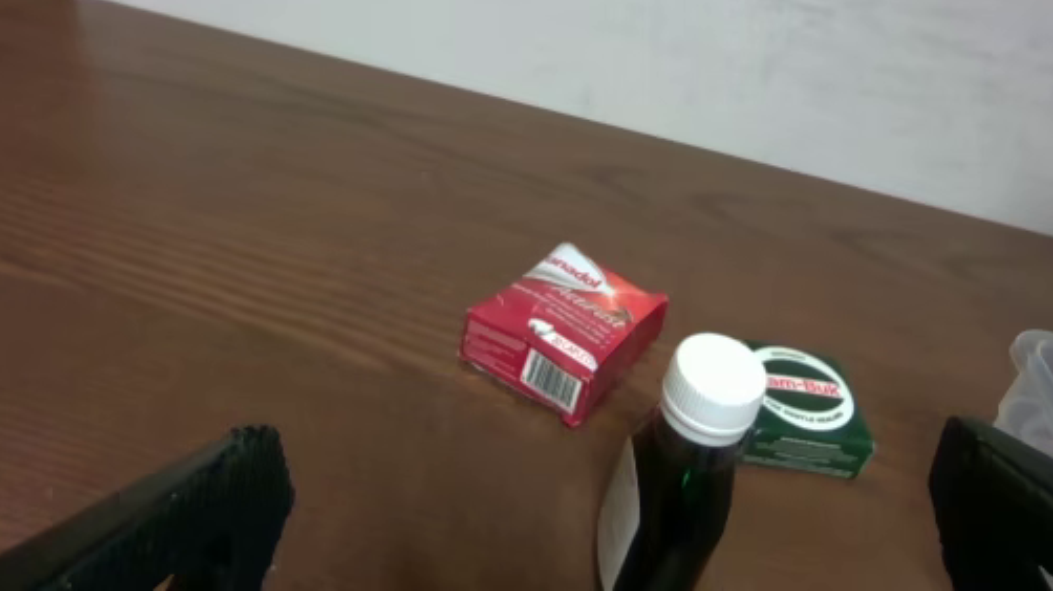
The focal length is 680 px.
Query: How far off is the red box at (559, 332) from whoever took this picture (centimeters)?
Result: ~31.8cm.
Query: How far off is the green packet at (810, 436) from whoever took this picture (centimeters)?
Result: ~31.4cm.
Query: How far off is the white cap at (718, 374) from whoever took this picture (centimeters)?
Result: ~20.4cm.
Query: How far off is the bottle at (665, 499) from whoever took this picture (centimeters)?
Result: ~21.6cm.
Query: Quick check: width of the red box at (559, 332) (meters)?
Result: ~0.071m.
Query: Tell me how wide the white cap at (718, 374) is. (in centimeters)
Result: ~2.8cm.
